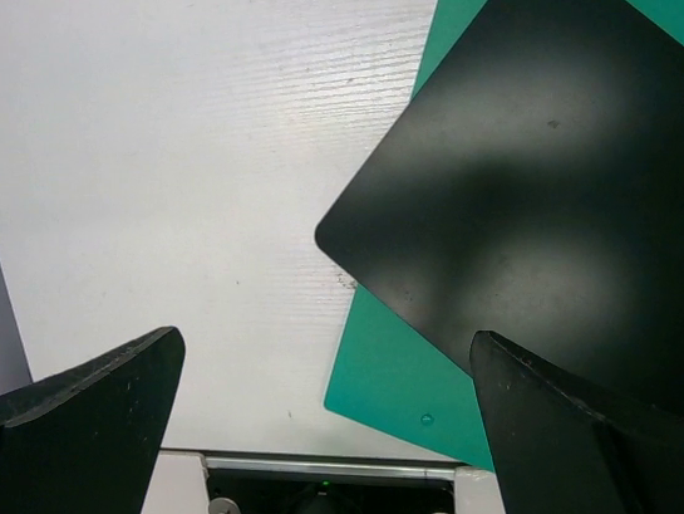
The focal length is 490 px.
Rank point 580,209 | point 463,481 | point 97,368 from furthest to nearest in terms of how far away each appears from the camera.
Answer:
point 463,481 → point 580,209 → point 97,368

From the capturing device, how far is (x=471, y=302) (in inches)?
12.43

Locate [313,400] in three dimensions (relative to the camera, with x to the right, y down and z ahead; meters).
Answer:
(-0.021, 0.106, 0.360)

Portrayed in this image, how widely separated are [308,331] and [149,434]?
225mm

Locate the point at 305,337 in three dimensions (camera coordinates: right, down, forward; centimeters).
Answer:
(-2.6, 5.7, 34.9)

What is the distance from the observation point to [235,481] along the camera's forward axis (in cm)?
39.5

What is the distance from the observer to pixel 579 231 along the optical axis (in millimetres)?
293

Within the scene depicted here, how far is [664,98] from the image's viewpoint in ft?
0.880

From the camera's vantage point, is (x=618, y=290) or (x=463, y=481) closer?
(x=618, y=290)

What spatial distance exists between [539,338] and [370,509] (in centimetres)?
19.2

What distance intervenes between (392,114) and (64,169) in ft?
0.779

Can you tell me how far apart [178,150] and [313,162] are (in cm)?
9.4

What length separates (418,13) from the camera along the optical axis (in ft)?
0.943

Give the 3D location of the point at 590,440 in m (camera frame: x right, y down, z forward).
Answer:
(0.040, 0.029, 0.076)

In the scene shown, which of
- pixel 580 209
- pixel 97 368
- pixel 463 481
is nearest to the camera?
pixel 97 368

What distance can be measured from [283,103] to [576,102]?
17.4cm

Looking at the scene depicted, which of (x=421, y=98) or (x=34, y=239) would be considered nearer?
(x=421, y=98)

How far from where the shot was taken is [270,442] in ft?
1.232

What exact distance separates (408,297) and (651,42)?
0.196 meters

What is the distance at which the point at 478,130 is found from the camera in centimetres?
29.4

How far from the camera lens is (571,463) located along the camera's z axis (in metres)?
0.083

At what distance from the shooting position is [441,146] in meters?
0.300
